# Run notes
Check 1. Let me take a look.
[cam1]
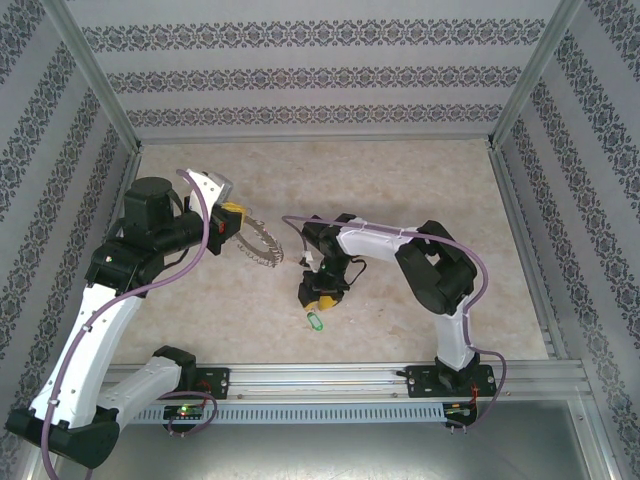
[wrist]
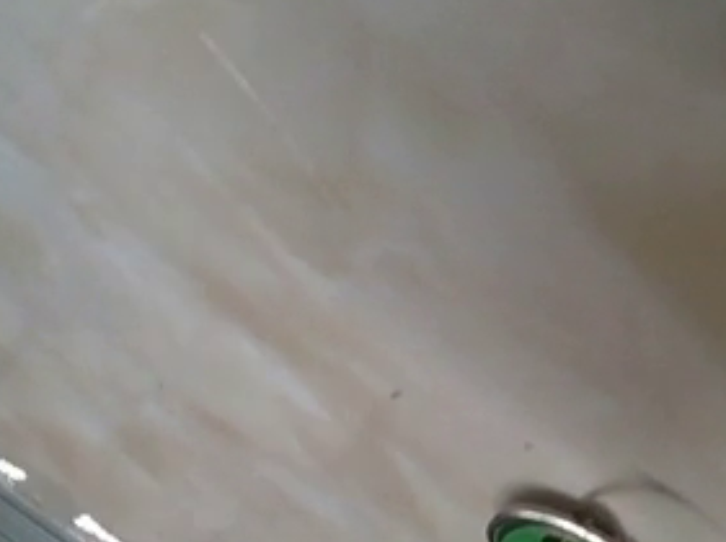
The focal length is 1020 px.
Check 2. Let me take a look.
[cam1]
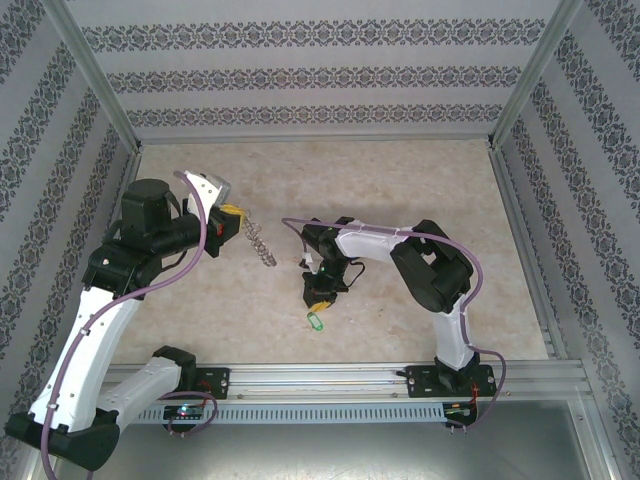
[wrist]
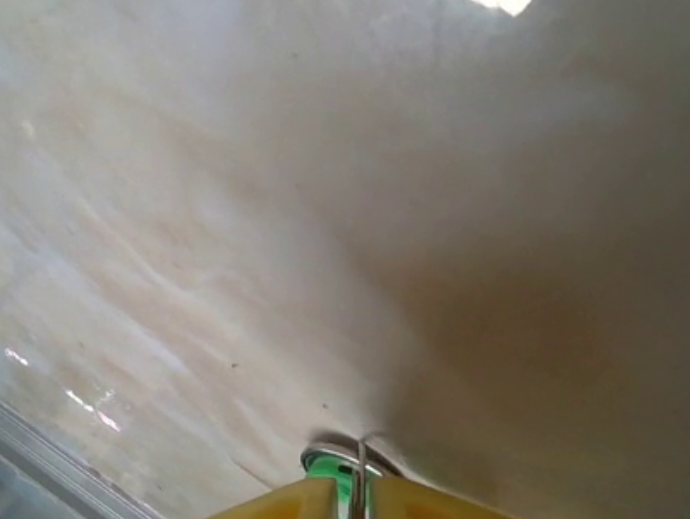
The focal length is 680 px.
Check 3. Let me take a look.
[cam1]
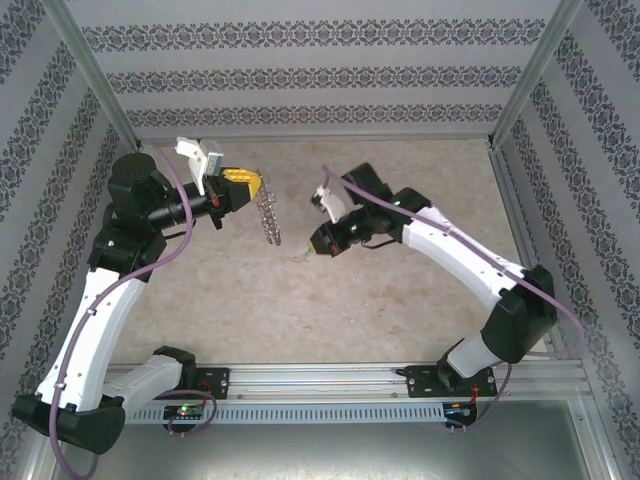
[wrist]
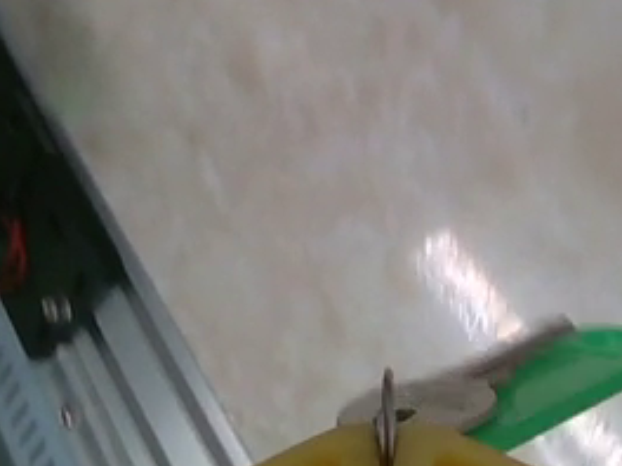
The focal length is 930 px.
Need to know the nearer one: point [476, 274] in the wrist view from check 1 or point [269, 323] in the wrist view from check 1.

point [476, 274] in the wrist view from check 1

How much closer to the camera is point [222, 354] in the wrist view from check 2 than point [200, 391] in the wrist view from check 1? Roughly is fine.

4 centimeters

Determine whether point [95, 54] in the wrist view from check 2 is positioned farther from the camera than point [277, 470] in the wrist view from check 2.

no

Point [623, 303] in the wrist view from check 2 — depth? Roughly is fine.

6 centimeters

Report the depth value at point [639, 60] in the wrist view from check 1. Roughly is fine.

7 centimeters

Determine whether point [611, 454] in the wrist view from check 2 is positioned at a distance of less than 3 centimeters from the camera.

no

